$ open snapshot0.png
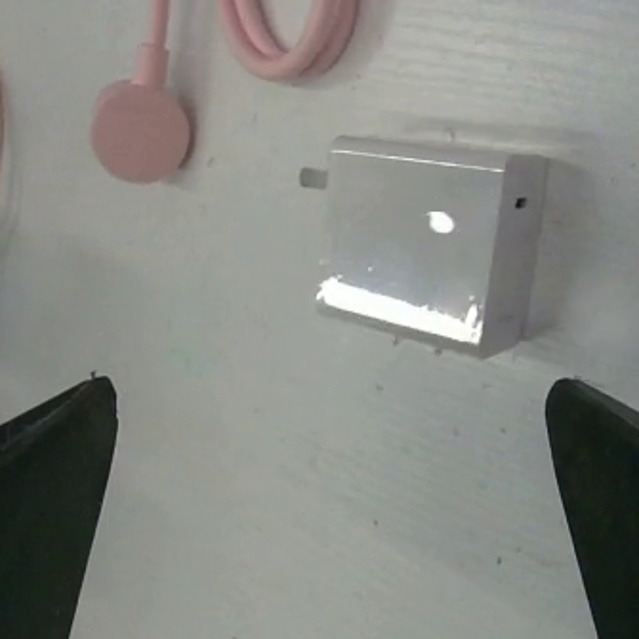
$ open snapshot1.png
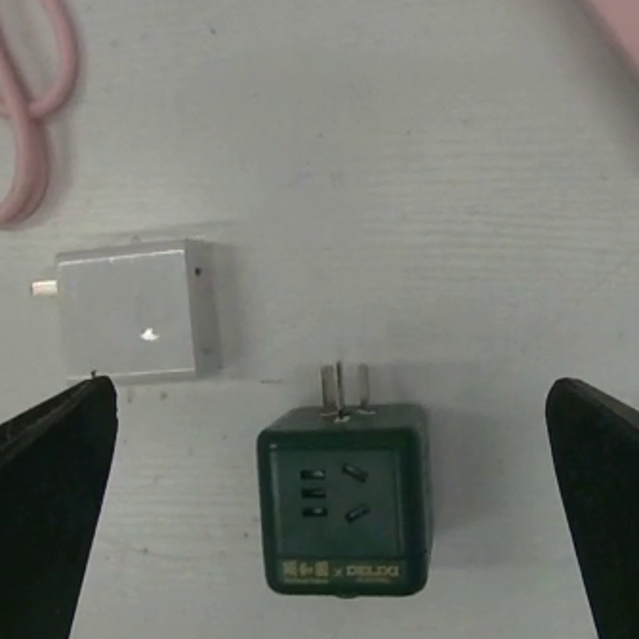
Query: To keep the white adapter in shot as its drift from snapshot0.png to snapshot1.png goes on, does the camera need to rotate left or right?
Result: Left.
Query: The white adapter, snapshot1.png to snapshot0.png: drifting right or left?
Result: Right.
